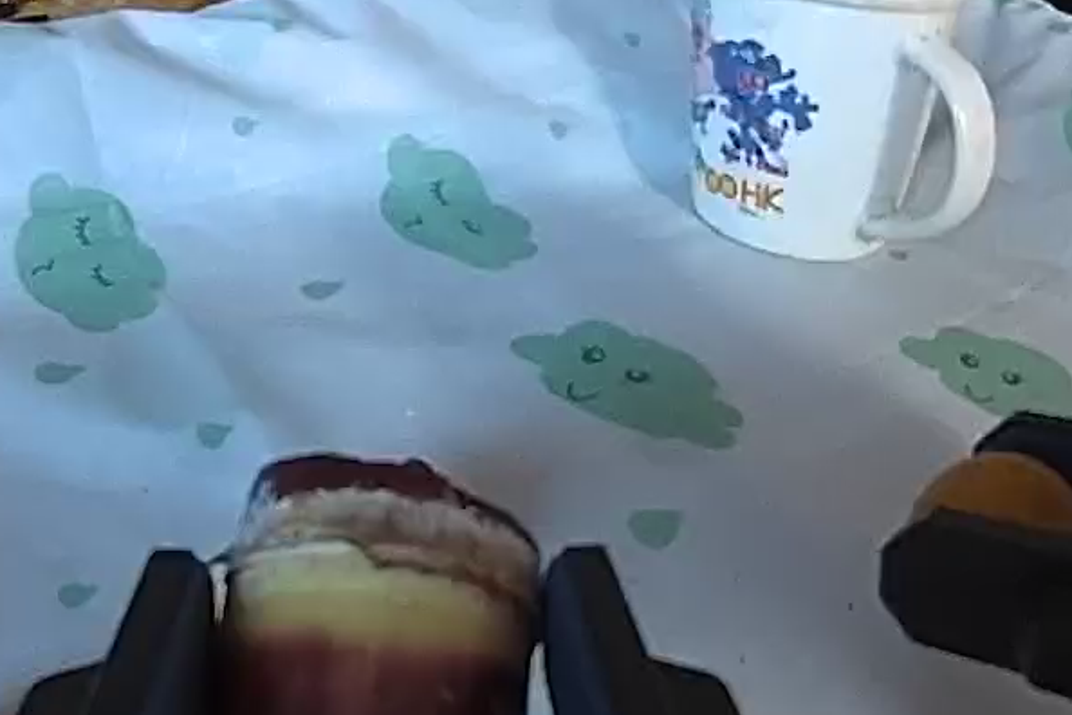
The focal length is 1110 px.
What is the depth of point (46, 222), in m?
0.342
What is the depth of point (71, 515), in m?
0.240
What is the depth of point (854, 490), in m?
0.244
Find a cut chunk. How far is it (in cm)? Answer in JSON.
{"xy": [374, 690], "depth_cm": 10.2}
